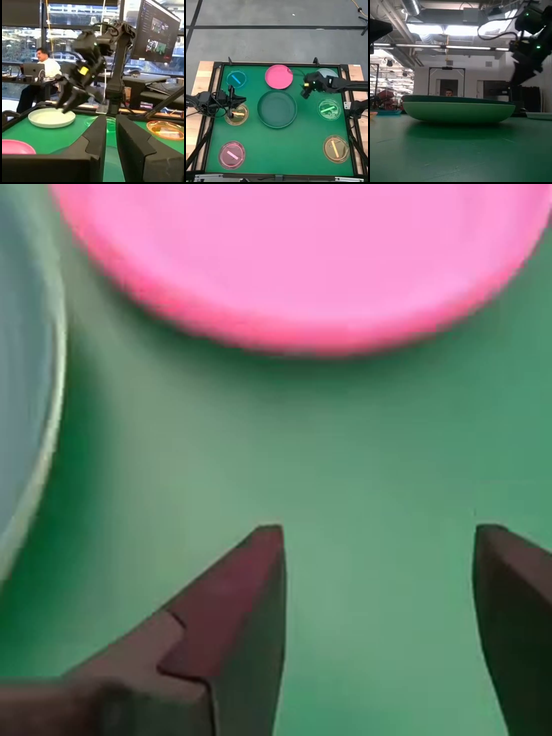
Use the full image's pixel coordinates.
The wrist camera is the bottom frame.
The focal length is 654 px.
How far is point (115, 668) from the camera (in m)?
0.063
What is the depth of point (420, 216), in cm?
26.6
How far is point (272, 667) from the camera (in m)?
0.089
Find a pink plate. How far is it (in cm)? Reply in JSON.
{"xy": [304, 200], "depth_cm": 26.8}
